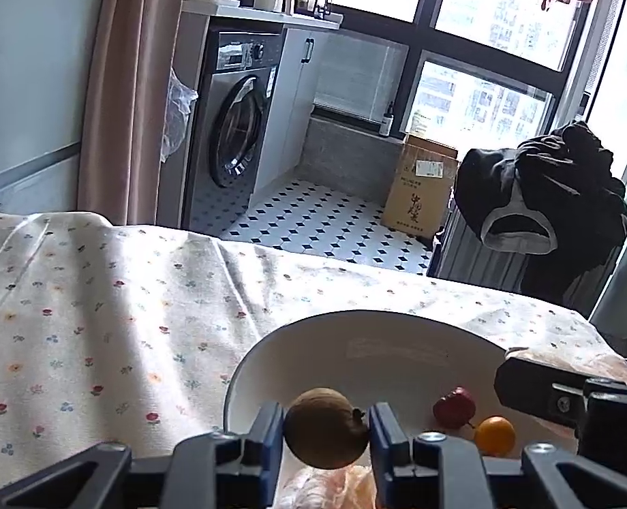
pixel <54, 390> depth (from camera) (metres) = 0.24
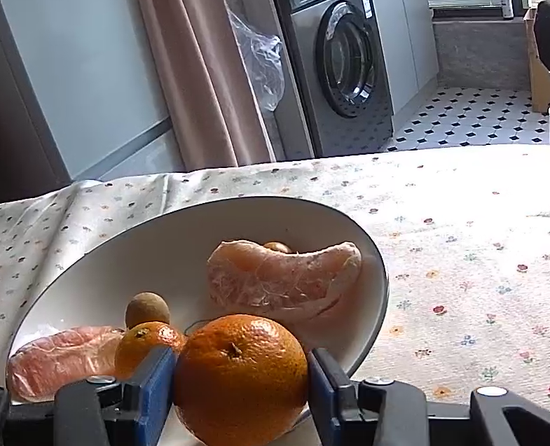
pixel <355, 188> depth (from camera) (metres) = 0.40
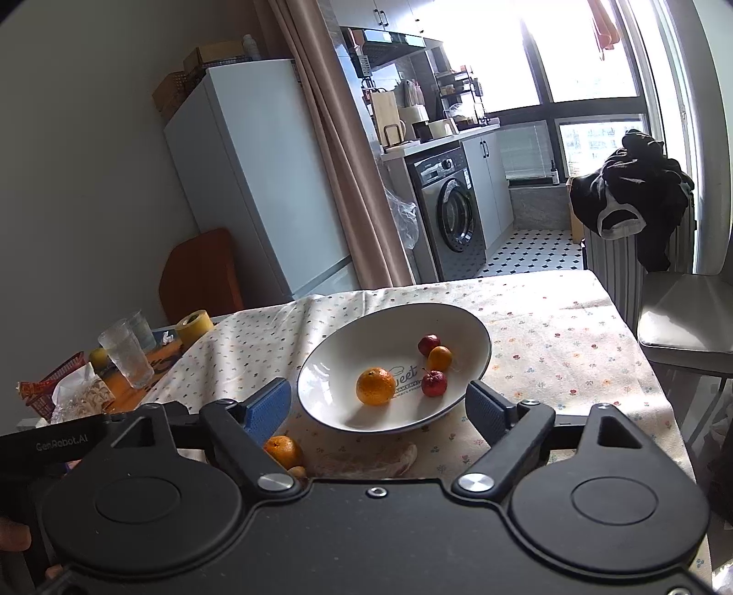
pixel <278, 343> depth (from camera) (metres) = 0.53
